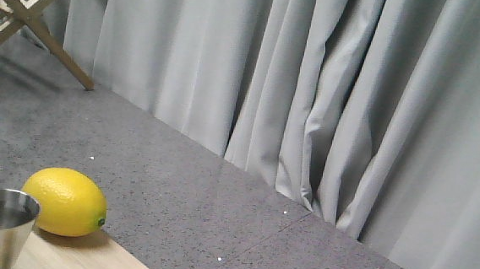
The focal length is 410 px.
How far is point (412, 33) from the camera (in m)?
0.56
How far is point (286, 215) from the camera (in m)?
0.66
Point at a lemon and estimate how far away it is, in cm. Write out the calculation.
Pixel: (70, 198)
Opposite edges: (52, 167), (81, 235)
Size in pixels = √((81 - 52)² + (235 - 167)²) = 74 px
True size ≈ 7.4 cm
Depth = focal length · true size / size in pixels = 410 · 7.4 / 74 = 41.0 cm
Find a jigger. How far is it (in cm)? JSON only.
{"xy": [19, 208], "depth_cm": 28.2}
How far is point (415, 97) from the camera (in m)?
0.56
